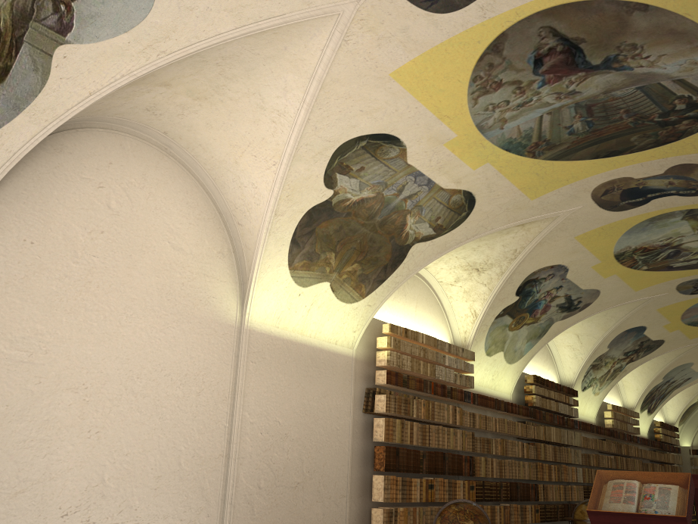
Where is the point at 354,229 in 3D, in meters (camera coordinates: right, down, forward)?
(0.10, -0.60, 12.21)

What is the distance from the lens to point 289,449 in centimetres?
1172

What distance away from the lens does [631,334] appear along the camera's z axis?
2297cm

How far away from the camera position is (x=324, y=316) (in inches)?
506

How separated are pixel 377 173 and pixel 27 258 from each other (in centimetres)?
562

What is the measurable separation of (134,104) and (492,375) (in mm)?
12723

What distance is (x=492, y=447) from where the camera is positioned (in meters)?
17.0

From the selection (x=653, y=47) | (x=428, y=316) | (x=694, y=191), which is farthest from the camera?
(x=428, y=316)

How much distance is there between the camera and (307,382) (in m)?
12.4

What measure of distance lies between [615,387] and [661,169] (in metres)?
18.6

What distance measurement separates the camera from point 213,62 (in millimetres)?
8860

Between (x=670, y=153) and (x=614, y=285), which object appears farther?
(x=614, y=285)

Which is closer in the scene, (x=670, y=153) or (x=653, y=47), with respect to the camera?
(x=653, y=47)

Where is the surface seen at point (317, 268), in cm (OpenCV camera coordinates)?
(-57, 12, 1223)

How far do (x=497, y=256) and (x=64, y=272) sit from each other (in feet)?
33.0

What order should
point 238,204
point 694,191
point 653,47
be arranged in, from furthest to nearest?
1. point 694,191
2. point 238,204
3. point 653,47

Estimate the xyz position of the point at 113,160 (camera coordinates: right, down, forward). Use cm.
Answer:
(-343, -147, 974)

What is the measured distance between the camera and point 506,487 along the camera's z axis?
56.5 feet

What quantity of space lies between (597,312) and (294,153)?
1329 centimetres

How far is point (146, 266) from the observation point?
9.94 metres

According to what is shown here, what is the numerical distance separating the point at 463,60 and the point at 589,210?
6252 millimetres

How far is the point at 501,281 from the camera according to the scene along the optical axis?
1625 centimetres

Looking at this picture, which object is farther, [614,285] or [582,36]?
[614,285]
